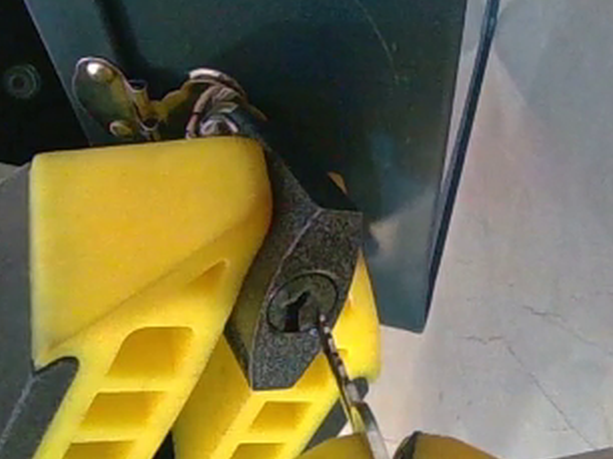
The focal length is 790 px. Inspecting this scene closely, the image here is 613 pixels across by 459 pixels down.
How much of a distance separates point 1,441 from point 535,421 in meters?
0.163

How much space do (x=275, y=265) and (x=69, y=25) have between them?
54 mm

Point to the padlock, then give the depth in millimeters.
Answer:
(297,295), 116 millimeters

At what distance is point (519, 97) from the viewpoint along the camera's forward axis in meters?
0.248

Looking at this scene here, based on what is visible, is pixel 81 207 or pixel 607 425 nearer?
pixel 81 207

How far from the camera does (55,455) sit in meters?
0.120

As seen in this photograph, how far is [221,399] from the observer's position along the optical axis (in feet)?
0.436

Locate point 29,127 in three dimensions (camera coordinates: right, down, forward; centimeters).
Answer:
(-6.3, -2.4, 18.5)

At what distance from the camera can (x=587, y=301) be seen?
20.7 cm

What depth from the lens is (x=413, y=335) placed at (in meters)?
0.331

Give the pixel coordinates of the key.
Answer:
[351, 397]

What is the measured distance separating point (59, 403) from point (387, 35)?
69 millimetres

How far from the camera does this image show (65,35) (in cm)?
13.2

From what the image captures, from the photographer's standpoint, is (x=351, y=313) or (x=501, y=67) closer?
(x=351, y=313)

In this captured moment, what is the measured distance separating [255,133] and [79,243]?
3.0 cm

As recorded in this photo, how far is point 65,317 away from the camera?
10.9 cm

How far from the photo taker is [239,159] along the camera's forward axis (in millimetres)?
116

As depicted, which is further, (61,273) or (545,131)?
(545,131)

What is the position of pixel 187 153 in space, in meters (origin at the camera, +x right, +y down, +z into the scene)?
(-0.017, -0.011, 0.118)
